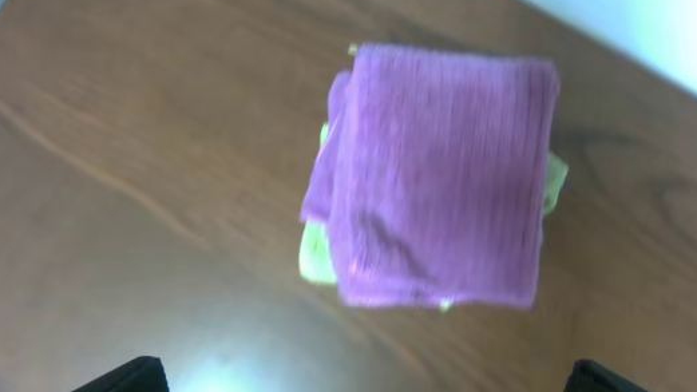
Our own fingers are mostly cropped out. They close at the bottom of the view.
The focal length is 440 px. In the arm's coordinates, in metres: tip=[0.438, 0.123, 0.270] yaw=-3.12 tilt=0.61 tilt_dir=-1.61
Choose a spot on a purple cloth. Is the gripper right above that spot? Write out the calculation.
Purple cloth: pixel (446, 175)
Where the gripper would land: (344, 317)
Gap right in the image ≈ 0.061 m
Gap up in the image ≈ 0.095 m
Image right, in the arm's axes = (cos(yaw), sin(yaw)) = (cos(-3.12), sin(-3.12)) = (-1.000, -0.022)
Image up, in the arm's axes = (-sin(yaw), cos(yaw)) = (0.022, -1.000)
Move = gap right × image right + gap up × image up = 0.061 × (-1.000, -0.022) + 0.095 × (0.022, -1.000) = (-0.059, -0.096) m
Target = tip + move = (0.438, 0.123) + (-0.059, -0.096) = (0.379, 0.027) m
Length of the move = √((-0.059)² + (-0.096)²) = 0.113 m
Lined up (within 0.02 m)? 0.113 ≥ 0.02, so no
